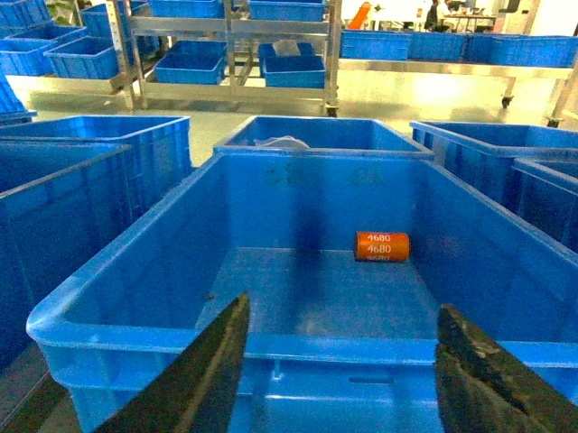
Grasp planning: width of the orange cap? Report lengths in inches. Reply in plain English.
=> The orange cap is roughly 1.6 inches across.
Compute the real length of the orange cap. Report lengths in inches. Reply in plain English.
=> Measured end to end, the orange cap is approximately 3.3 inches.
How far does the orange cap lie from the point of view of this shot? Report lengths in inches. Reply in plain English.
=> In camera coordinates, the orange cap has a depth of 21.8 inches.
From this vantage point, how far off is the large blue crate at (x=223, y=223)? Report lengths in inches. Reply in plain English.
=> From where the picture was taken, the large blue crate at (x=223, y=223) is about 21.5 inches away.
